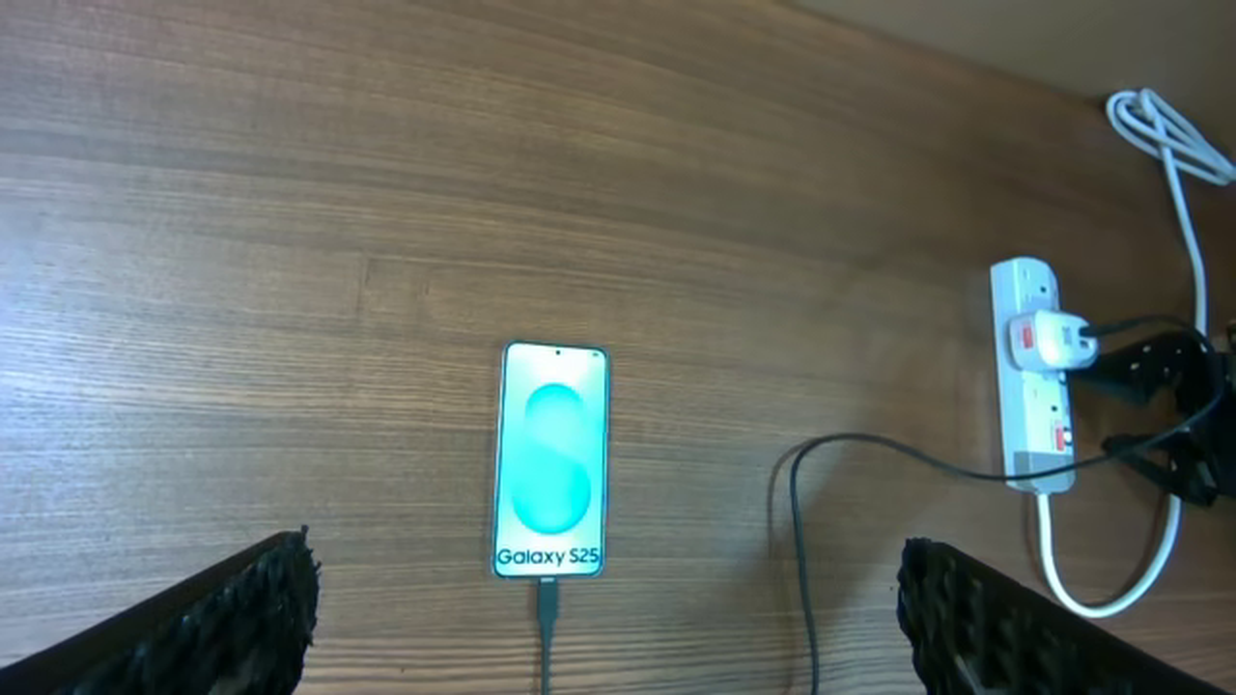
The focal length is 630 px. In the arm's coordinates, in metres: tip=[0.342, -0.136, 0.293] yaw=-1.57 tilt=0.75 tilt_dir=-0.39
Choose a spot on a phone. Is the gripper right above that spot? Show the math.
Phone: pixel (551, 475)
Where the gripper would land: (445, 508)
Error right in the image ≈ 0.063 m
Error up in the image ≈ 0.021 m
Image right, in the arm's axes = (cos(yaw), sin(yaw)) = (cos(-1.57), sin(-1.57)) = (0.001, -1.000)
Image up, in the arm's axes = (-sin(yaw), cos(yaw)) = (1.000, 0.001)
Move = error right * image right + error up * image up = 0.063 * (0.001, -1.000) + 0.021 * (1.000, 0.001) = (0.021, -0.063) m
Target = tip + move = (0.342, -0.136) + (0.021, -0.063) = (0.363, -0.199) m
Length of the move = sqrt(0.021^2 + (-0.063)^2) = 0.066 m
Lined up (within 0.02 m)? 0.066 >= 0.02, so no
